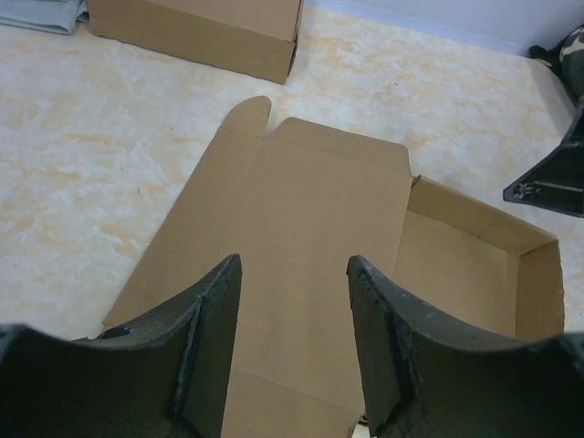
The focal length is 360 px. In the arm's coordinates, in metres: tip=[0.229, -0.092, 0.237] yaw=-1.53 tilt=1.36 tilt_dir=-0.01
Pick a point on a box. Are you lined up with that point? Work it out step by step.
Box: pixel (248, 36)
Where the gripper would land if it went straight down: (254, 338)
Gap right in the picture: about -0.032 m
Gap up in the picture: about 0.358 m
Picture right, in the arm's axes = (cos(yaw), sin(yaw)) = (cos(-1.53), sin(-1.53)) = (0.041, -0.999)
Picture up, in the arm's axes = (-sin(yaw), cos(yaw)) = (0.999, 0.041)
Move = gap right * picture right + gap up * picture up = -0.032 * (0.041, -0.999) + 0.358 * (0.999, 0.041) = (0.356, 0.047) m
Target = tip + move = (0.229, -0.092) + (0.356, 0.047) = (0.585, -0.045) m
Distance to move = sqrt(0.356^2 + 0.047^2) = 0.359 m
Lined up (within 0.02 m)? 0.359 >= 0.02, so no
